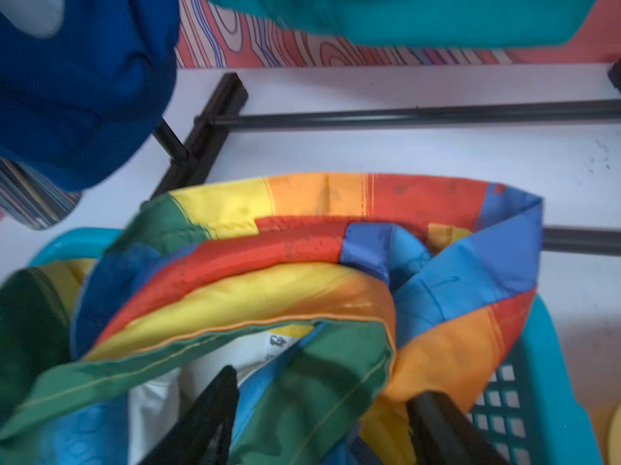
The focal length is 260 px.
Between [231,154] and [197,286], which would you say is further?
[231,154]

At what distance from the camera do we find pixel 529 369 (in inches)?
3.80

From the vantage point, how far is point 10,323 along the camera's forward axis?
6.35 inches

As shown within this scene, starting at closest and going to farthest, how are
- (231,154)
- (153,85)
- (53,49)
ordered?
1. (53,49)
2. (153,85)
3. (231,154)

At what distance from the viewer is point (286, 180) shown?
14.7cm

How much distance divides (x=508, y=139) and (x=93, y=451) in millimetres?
429

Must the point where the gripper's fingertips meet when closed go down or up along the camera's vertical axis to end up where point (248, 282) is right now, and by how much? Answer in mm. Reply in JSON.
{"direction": "up", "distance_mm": 29}

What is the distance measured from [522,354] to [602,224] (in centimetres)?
24.0

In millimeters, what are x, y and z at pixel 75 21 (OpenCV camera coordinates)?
(-175, -148, 202)

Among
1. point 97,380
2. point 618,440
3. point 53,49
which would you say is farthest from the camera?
point 53,49

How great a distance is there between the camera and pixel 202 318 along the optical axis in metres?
0.115

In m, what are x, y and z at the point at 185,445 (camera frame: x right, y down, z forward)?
(-0.029, 0.047, 0.062)

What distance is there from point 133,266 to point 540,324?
0.706 feet

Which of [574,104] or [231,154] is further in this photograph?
[231,154]

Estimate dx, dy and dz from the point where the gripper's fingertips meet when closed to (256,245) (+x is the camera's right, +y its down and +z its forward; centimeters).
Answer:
(-3.0, -4.5, 3.3)

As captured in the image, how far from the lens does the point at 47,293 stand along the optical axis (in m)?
0.185

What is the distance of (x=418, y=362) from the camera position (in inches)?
3.26

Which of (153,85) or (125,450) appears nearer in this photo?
(125,450)

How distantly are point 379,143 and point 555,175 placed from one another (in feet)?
0.641

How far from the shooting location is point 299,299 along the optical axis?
0.107 meters

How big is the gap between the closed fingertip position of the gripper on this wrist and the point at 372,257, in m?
0.051

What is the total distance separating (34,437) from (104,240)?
14.1cm

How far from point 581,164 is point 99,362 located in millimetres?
427

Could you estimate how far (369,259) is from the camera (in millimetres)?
116

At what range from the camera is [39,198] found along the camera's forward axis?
15.07 inches

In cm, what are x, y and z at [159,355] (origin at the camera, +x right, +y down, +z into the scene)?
(-6.1, 4.7, 10.9)

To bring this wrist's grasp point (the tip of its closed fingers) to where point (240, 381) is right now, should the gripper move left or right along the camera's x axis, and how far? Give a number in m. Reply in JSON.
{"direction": "left", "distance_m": 0.039}
